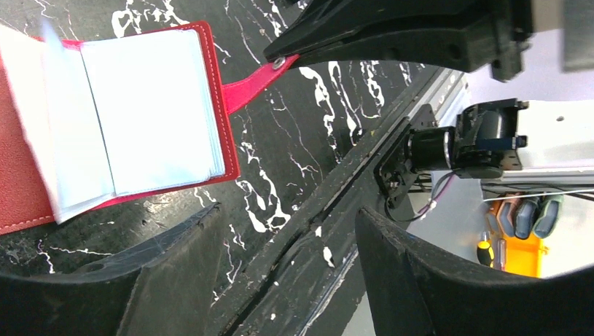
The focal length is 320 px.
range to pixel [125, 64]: 18.3 cm
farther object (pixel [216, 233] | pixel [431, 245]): Pixel [216, 233]
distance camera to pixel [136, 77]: 18.5 cm
